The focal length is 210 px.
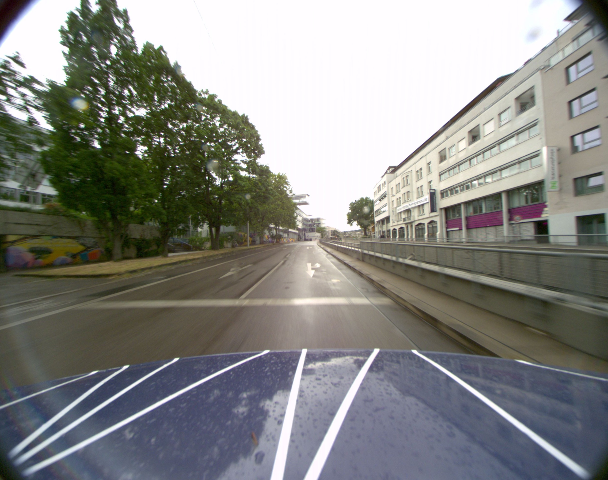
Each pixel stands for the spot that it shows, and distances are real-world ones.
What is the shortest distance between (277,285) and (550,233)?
88.4ft

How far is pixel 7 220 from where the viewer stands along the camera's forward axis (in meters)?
13.6

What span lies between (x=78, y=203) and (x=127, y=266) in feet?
18.0

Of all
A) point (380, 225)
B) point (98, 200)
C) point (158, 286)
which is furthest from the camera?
point (380, 225)

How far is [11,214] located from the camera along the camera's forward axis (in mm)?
13866

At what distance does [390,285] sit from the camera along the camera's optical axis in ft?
22.5

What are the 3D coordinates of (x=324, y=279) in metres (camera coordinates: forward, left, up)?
(8.84, -0.82, -1.51)

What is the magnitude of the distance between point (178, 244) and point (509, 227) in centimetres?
4483

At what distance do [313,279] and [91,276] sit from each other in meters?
9.99

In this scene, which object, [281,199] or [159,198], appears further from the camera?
[281,199]

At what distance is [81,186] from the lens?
12238 mm

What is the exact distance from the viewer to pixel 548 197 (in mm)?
20132

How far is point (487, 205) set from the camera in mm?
27802

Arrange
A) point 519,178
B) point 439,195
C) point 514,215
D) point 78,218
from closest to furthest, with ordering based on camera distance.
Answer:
point 78,218, point 519,178, point 514,215, point 439,195

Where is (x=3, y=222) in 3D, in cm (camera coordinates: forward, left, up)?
(1344, 1900, 125)

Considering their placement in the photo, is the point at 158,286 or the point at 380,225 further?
the point at 380,225

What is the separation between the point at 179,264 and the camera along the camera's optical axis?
13760mm

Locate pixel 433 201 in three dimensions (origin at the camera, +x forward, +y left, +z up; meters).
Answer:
(36.36, -21.92, 6.91)

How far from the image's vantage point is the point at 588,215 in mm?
17298

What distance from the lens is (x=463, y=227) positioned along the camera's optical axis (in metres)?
31.9

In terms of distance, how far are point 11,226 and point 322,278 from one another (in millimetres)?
20383

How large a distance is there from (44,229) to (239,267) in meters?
15.1
